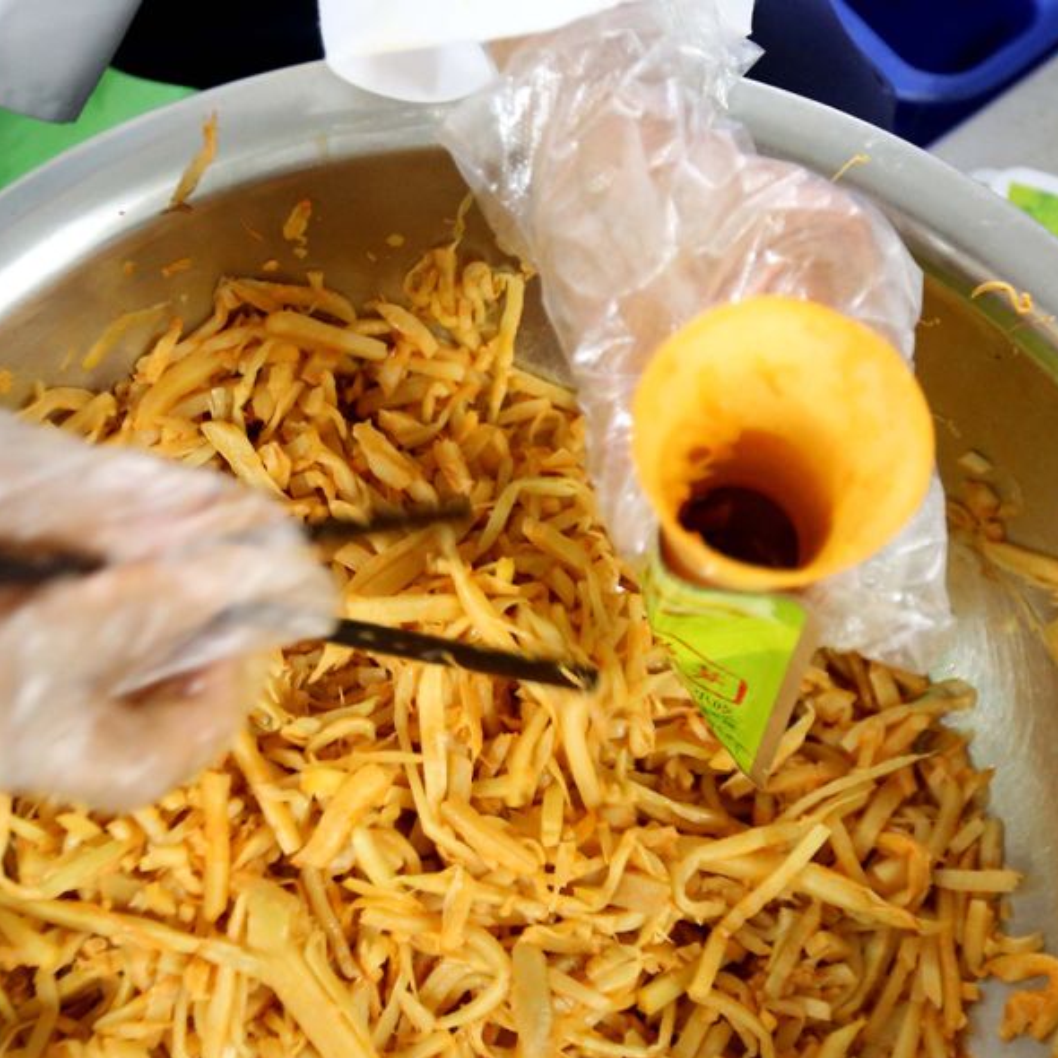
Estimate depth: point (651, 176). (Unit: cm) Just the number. 54.3
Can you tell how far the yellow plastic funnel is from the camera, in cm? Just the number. 47.2
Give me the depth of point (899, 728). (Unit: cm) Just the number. 59.1
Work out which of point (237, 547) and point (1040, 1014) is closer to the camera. point (237, 547)
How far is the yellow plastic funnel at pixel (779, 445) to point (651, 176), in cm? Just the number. 11.8
